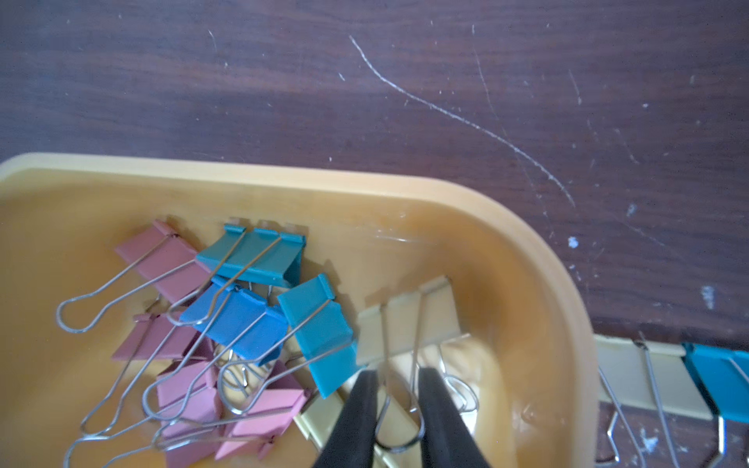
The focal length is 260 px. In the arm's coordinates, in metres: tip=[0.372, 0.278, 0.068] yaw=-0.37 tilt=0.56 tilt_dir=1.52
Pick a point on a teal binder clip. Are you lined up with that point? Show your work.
Teal binder clip: pixel (266, 254)
Going straight down, the gripper lands at: (398, 356)
Offset right in the image ≈ -0.074 m
Offset up in the image ≈ 0.043 m
Image right, in the arm's axes = (cos(yaw), sin(yaw)) = (cos(-0.37), sin(-0.37)) = (0.932, -0.362)
Image up, in the arm's axes = (-sin(yaw), cos(yaw)) = (0.362, 0.932)
Move = offset right · image right + offset up · image up = -0.074 · (0.932, -0.362) + 0.043 · (0.362, 0.932) = (-0.053, 0.067) m
Goal = tip + move = (0.372, 0.278) + (-0.053, 0.067) = (0.319, 0.345) m
Length of the move = √((-0.053)² + 0.067²) = 0.085 m
Lined up (within 0.02 m)? 0.085 ≥ 0.02, so no
